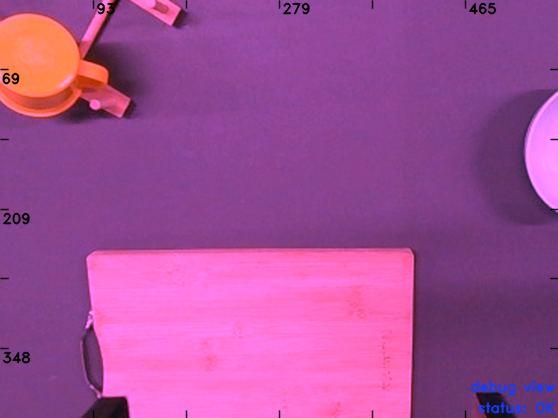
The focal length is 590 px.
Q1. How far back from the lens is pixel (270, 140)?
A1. Approximately 23 inches

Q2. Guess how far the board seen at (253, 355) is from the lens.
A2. Approximately 24 inches

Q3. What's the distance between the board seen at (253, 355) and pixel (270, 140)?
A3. Approximately 9 inches

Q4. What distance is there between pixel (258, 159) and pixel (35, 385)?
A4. Approximately 14 inches

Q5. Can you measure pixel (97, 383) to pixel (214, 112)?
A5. Approximately 13 inches

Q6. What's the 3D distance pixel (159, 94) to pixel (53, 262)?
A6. Approximately 8 inches

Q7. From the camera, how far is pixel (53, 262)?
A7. Approximately 25 inches

